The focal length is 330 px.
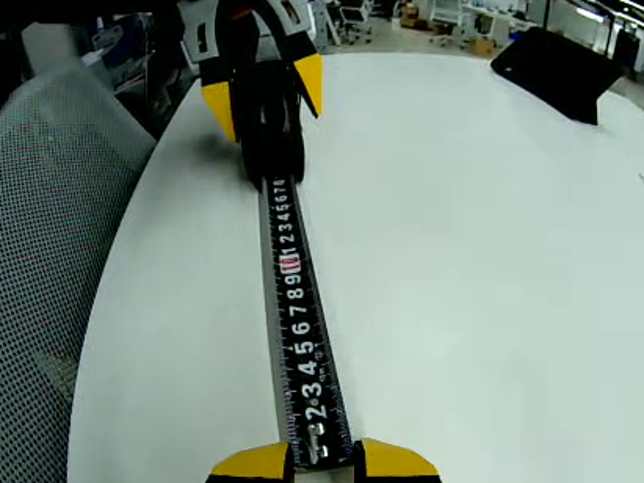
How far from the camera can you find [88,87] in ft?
0.906

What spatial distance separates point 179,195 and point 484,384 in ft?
0.831

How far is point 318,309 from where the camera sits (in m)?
0.159

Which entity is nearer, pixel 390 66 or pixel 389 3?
pixel 390 66

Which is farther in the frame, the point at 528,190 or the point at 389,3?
the point at 389,3

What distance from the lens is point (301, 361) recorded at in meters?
0.138

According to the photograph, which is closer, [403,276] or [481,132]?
[403,276]

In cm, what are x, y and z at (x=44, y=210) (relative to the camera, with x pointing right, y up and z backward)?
(-22.2, 3.2, -19.8)

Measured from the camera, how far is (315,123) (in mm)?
325

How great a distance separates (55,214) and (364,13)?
3.865 meters

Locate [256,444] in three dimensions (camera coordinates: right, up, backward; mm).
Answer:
(-29, -86, -121)

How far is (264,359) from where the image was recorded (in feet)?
0.493

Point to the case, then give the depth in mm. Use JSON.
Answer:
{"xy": [273, 146], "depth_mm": 228}

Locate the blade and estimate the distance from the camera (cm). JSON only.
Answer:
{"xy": [300, 337], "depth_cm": 14.7}

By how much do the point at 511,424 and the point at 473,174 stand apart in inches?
7.75

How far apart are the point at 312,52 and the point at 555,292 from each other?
0.236 metres

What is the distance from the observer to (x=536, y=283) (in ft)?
0.566

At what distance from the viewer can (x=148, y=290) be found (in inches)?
7.31

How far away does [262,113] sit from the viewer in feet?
0.737
